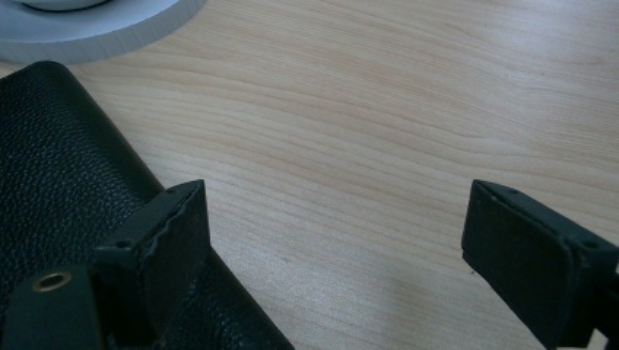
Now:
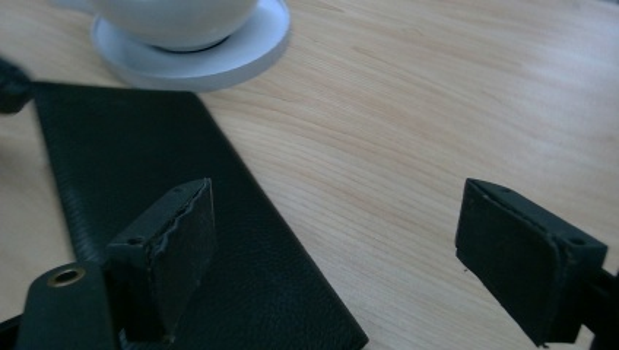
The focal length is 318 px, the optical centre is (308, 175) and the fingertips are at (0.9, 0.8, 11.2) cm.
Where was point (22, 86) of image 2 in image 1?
out of view
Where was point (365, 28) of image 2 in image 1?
out of view
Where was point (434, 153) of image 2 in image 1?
[394, 100]
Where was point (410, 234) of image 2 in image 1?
[372, 203]
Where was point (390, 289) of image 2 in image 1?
[350, 279]
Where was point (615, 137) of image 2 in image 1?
[604, 59]
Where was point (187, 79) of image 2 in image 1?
[73, 42]
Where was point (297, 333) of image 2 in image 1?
out of view
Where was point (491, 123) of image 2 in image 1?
[459, 58]
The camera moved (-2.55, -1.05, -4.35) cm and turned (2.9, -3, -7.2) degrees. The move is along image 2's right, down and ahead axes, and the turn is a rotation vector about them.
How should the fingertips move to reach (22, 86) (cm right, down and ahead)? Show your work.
Same point in image 1: out of view, so can't triangulate
Depth by eye ≈ 15.7 cm
Right of the camera = (x − centre x) × depth ÷ focal length = (22 − 308) × 15.7 ÷ 318 = -14.1 cm
Down from the camera = (y − centre y) × depth ÷ focal length = (86 − 175) × 15.7 ÷ 318 = -4.4 cm
From the fingertips = (right, down, depth) − fingertips = (-14.1, -4.4, 15.7) − (0.9, 0.8, 11.2) = (-15.0, -5.2, 4.5) cm
Between the fingers? no
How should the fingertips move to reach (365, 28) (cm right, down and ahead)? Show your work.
Same point in image 1: out of view, so can't triangulate
Depth by eye ≈ 30.4 cm
Right of the camera ≈ 5.5 cm
Down from the camera ≈ -14.2 cm
From the fingertips = (right, down, depth) − fingertips = (5.5, -14.2, 30.4) − (0.9, 0.8, 11.2) = (4.6, -15.0, 19.2) cm
Between the fingers? no
